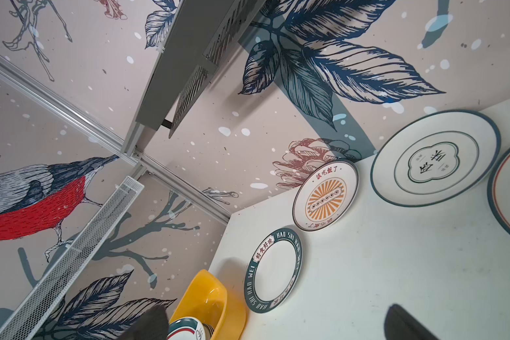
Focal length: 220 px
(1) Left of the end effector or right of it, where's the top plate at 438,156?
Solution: right
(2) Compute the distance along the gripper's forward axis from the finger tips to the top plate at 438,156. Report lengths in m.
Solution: approximately 0.272 m
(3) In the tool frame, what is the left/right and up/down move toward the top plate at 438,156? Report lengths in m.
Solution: right 0.262 m / down 0.027 m
